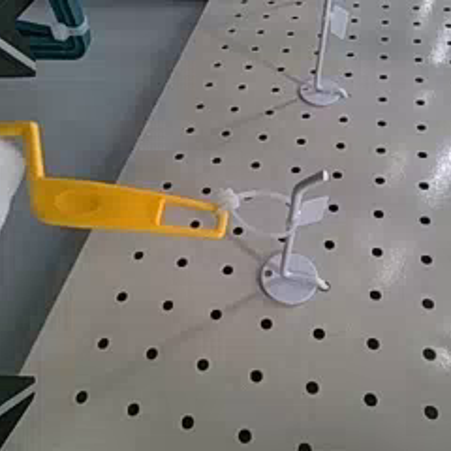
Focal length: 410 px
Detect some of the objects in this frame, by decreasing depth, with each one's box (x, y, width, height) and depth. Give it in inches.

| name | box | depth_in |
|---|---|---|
| white metal hook | [299, 0, 51, 107] | 13.0 |
| teal plastic object | [17, 0, 73, 60] | 9.1 |
| white zip tie | [51, 17, 39, 24] | 8.6 |
| white metal hook | [280, 171, 49, 120] | 6.3 |

